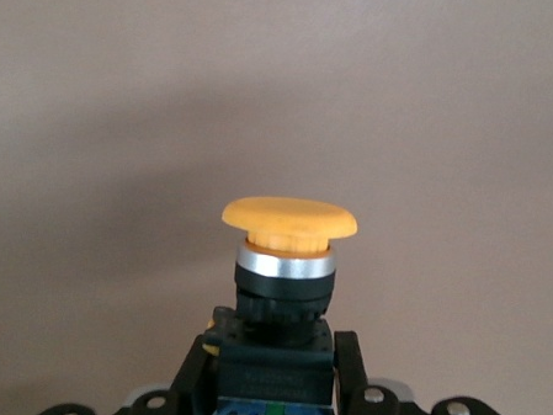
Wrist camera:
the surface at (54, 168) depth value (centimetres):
39.1
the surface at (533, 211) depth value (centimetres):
40.6
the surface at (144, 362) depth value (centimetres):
44.6
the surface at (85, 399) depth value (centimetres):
45.6
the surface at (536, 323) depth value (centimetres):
44.0
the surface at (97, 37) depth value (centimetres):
36.0
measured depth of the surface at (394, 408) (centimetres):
11.3
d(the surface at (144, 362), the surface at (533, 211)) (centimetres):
37.4
